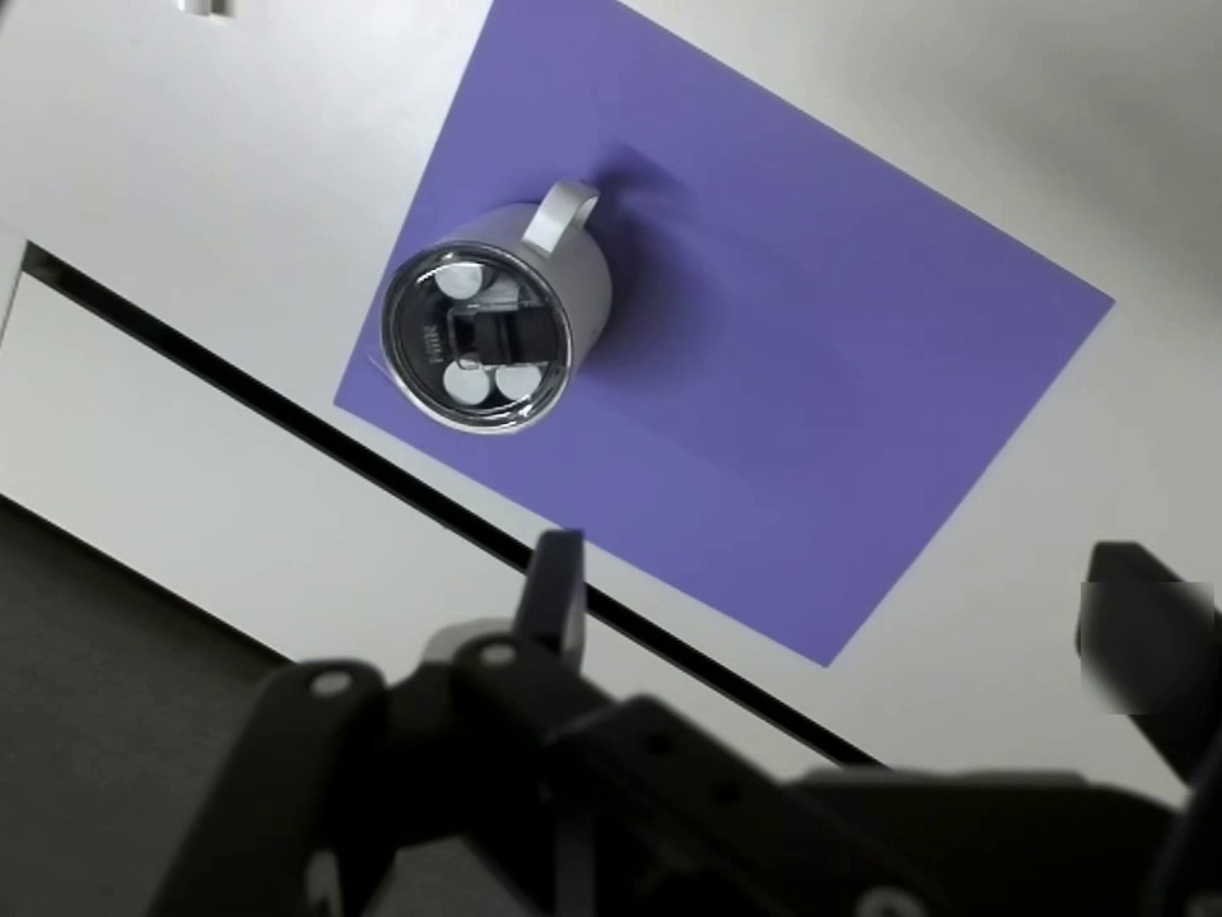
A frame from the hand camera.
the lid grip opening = 81 millimeters
